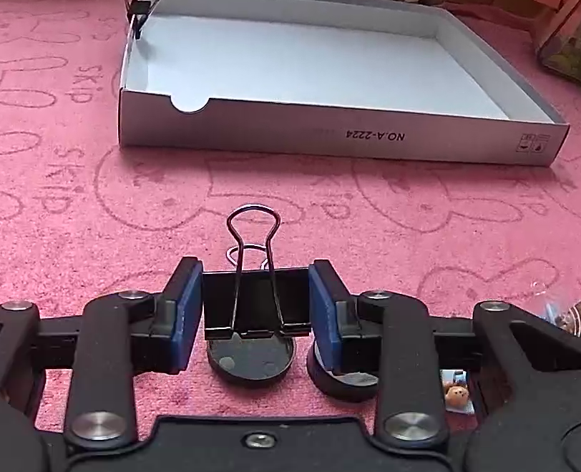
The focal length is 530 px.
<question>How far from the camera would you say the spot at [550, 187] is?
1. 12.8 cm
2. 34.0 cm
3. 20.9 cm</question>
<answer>2. 34.0 cm</answer>
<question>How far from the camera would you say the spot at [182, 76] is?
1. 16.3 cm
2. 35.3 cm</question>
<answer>2. 35.3 cm</answer>
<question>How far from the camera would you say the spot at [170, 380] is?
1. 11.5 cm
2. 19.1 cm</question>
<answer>2. 19.1 cm</answer>
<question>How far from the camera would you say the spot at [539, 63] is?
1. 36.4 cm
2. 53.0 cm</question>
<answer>2. 53.0 cm</answer>
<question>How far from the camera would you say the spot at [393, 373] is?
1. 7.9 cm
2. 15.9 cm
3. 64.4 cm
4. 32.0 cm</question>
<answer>1. 7.9 cm</answer>
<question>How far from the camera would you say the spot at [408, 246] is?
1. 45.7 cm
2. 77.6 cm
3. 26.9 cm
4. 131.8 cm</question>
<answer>3. 26.9 cm</answer>
